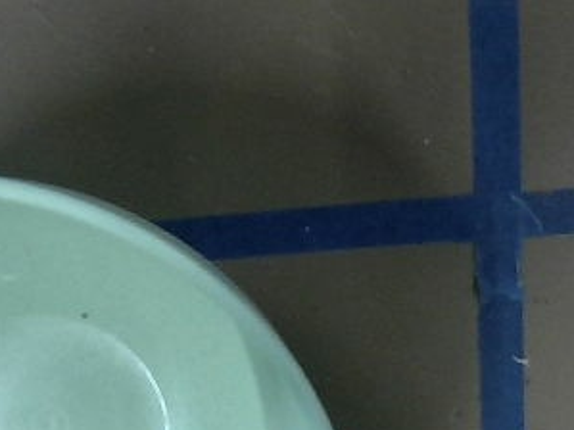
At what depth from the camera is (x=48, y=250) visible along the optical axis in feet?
0.600

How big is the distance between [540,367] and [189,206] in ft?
0.283

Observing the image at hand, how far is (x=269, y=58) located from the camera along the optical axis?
18.7 cm

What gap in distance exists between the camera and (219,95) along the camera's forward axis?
0.188m

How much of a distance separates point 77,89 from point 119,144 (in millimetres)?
14

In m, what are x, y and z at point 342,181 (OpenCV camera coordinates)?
(0.012, -0.007, 0.192)

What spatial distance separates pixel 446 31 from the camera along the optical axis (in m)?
0.185

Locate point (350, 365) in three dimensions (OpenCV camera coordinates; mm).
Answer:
(14, 34, 200)

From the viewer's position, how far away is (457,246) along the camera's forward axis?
0.194 m

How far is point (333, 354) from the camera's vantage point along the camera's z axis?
0.655 feet

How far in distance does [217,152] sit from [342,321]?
4.6 cm

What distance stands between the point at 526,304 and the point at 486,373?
0.018m

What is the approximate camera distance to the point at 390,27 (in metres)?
0.185

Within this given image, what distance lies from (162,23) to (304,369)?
0.081 metres

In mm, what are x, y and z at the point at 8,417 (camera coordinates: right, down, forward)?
(-64, 46, 201)

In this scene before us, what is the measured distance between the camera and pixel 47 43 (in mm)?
187

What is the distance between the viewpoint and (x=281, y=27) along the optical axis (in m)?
0.186

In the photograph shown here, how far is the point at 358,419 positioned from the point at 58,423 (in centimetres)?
6.8
